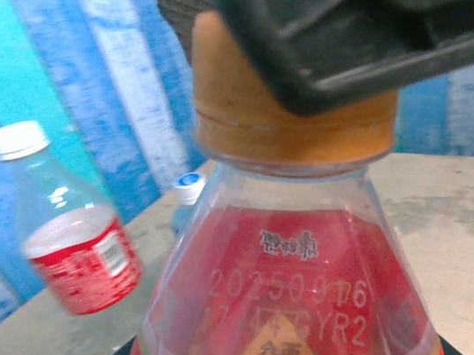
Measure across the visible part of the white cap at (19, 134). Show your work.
Actual size ≈ 2.5 cm
Edge pixels: (16, 122), (25, 156)
Size in pixels = √((25 - 16)² + (156 - 122)²) = 35 px
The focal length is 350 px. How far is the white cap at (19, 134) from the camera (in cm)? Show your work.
Distance = focal length × actual size / size in pixels = 350 × 2.5 / 35 = 25.0 cm
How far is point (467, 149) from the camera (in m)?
0.66
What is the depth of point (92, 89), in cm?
55.2
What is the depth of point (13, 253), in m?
0.47
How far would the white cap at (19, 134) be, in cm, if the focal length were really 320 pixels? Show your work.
Distance = focal length × actual size / size in pixels = 320 × 2.5 / 35 = 22.9 cm
